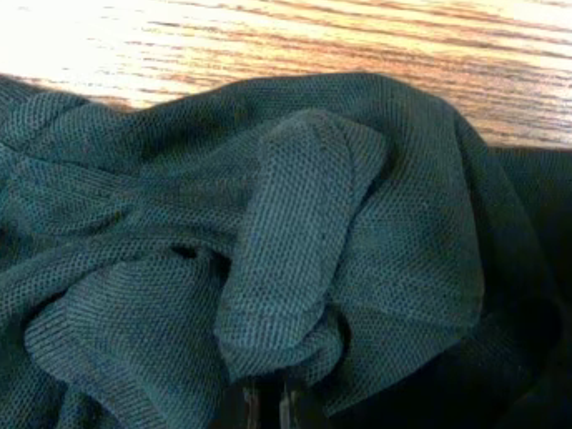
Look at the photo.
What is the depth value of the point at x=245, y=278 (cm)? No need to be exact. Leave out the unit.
9

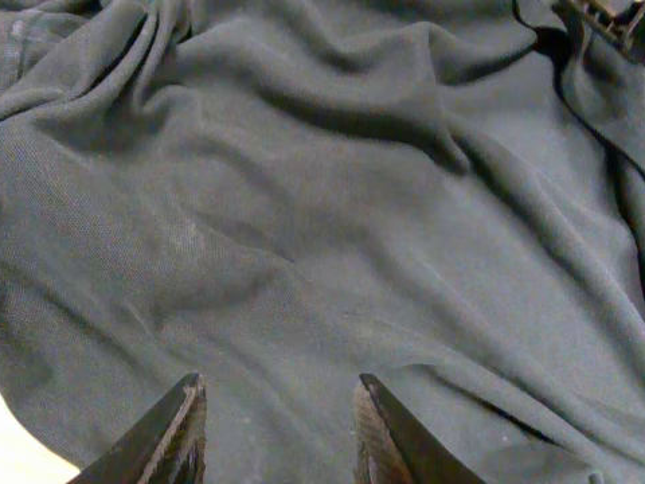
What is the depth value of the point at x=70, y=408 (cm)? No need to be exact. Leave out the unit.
17

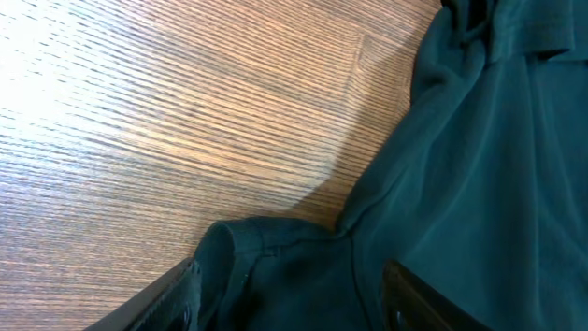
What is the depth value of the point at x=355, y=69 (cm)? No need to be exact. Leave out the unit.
18

